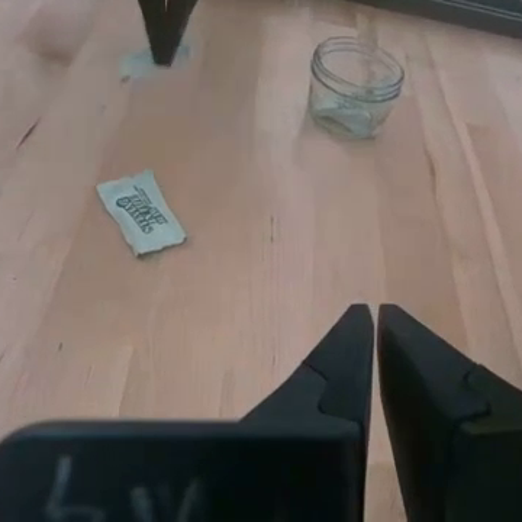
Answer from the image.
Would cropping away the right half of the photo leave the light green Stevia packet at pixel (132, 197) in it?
yes
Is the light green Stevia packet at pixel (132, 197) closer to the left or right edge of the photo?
left
